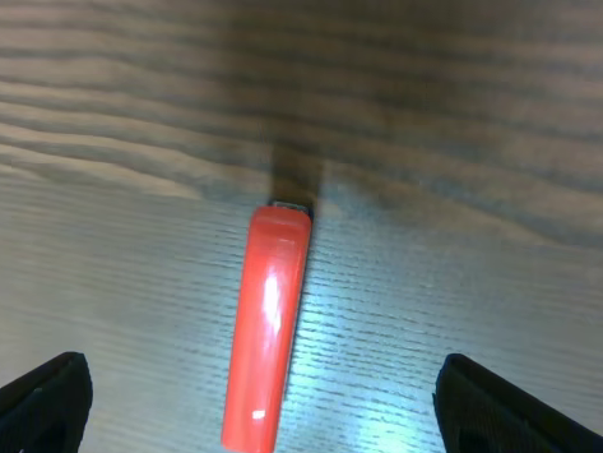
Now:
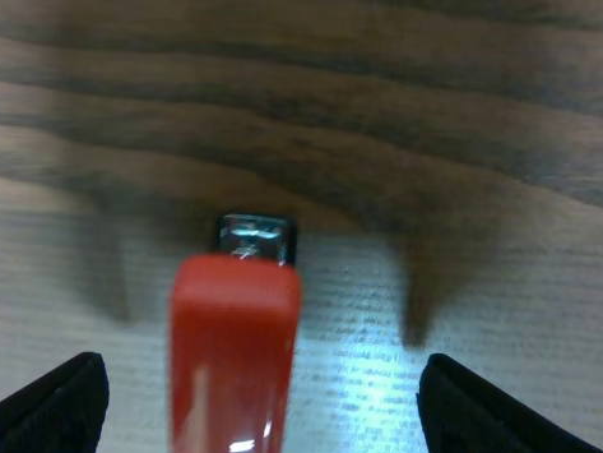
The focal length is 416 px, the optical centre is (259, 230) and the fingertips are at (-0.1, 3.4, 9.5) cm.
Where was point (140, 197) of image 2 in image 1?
[228, 190]
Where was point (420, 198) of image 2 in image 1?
[382, 201]
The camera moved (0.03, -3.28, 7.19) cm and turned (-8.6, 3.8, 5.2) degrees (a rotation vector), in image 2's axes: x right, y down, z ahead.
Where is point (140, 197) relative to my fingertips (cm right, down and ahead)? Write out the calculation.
In image 1: (228, 190)
Lens distortion: small
Corrected for the turn = (228, 190) rotated by (8.6, -3.8, -5.2) degrees = (192, 129)
Shift in y = 129 - 197 = -68 px
Pixels from centre = 129 - 230 = -101 px
Depth = (focal length * move down - pixels from centre * move ahead) / shift = (416 * (-3.28) - (-101) * 7.19) / (-68) = (-1364.48 - (-726.19)) / (-68) = -638.29 / (-68) = 9.4 cm
Right of the camera = (x - centre x) * depth / focal length = (140 - 259) * 9.4 / 416 = -2.7 cm
Down from the camera = (y - centre y) * depth / focal length = (197 - 230) * 9.4 / 416 = -0.7 cm
Offset = (right, down, depth) - fingertips = (-2.7, -0.7, 9.4) - (-0.1, 3.4, 9.5) = (-2.6, -4.1, -0.1) cm
Between the fingers? no
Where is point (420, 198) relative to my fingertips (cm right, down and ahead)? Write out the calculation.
In image 1: (382, 201)
Lens distortion: small
Corrected for the turn = (382, 201) rotated by (8.6, -3.8, -5.2) degrees = (349, 128)
Shift in x = 349 - 420 = -71 px
Pixels from centre = 349 - 259 = 90 px
Depth = (focal length * move right - pixels from centre * move ahead) / shift = (416 * 0.03 - 90 * 7.19) / (-71) = (12.48 - 647.1) / (-71) = -634.62 / (-71) = 8.9 cm
Right of the camera = (x - centre x) * depth / focal length = (420 - 259) * 8.9 / 416 = 3.4 cm
Down from the camera = (y - centre y) * depth / focal length = (198 - 230) * 8.9 / 416 = -0.7 cm
Offset = (right, down, depth) - fingertips = (3.4, -0.7, 8.9) - (-0.1, 3.4, 9.5) = (3.5, -4.1, -0.6) cm
Between the fingers? no
